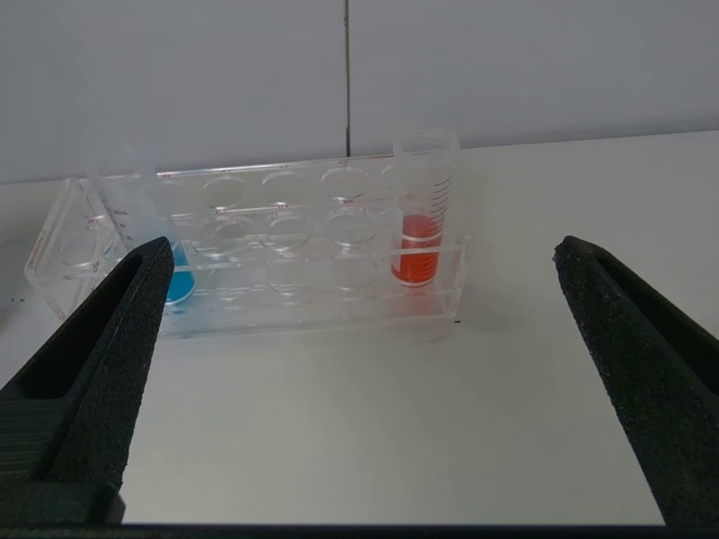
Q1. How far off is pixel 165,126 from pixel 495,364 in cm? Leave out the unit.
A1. 32

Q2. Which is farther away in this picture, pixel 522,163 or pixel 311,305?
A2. pixel 522,163

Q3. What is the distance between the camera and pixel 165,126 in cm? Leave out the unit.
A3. 39

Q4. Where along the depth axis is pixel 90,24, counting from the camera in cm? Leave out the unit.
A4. 32

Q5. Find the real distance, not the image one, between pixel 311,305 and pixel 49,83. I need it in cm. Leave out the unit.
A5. 26

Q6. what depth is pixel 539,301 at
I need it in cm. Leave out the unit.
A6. 35

